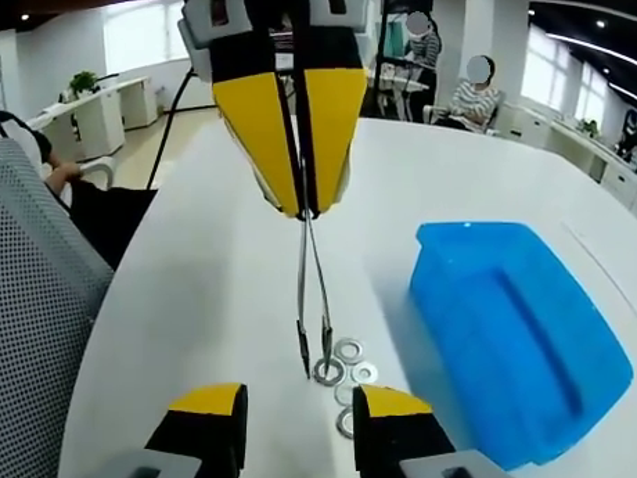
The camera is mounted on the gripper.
Compare the depth of point 90,147 and point 117,82. Which is farther? point 117,82
Let me check the distance from point 90,147 to point 117,82. (in cm) Digits only. 144.5
camera to point 285,304 distance pls
(in cm) Digits only. 19.9
How much distance separates the camera from point 298,75? (in cm) Digits only. 8.8
Need depth of point 515,90 from the camera. (in cm) Digits only. 310.2
Give the 3D distance separating point 441,263 and point 298,75. (in cm) Digits only. 13.4
I'm trying to tell which is farther from the camera, point 441,263 or point 240,173. point 240,173
